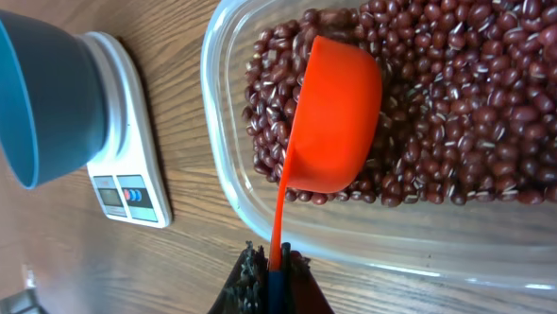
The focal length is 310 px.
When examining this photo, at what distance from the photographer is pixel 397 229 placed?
17.9cm

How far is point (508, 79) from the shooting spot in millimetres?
112

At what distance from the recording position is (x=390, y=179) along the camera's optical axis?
0.450 feet

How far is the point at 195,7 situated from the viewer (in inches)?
9.86

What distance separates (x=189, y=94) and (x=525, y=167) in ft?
0.810

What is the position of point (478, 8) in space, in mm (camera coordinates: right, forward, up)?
(75, 113, 56)

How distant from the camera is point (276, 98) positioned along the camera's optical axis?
13.9 centimetres

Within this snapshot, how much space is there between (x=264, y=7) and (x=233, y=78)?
3.6 cm

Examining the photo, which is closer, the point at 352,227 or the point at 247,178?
the point at 247,178

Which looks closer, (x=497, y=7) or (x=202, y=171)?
(x=497, y=7)

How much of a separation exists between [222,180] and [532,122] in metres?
0.129

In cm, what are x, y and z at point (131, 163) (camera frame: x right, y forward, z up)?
(-15.5, 32.4, -0.6)

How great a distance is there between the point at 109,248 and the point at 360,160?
0.489 metres

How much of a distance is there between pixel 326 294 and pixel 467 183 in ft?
0.463

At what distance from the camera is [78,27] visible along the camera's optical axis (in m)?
0.401

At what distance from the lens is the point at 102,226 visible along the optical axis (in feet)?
1.562

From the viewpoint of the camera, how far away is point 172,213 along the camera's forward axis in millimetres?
336

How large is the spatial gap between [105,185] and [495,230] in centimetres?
40.4

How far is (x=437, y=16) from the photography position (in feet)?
0.404

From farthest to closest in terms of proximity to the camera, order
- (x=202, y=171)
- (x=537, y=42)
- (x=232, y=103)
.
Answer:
(x=202, y=171) → (x=232, y=103) → (x=537, y=42)

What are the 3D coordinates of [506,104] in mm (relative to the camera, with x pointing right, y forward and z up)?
(85, 113, 20)

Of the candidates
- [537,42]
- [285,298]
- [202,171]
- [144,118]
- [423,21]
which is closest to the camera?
[285,298]

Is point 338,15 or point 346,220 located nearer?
point 338,15
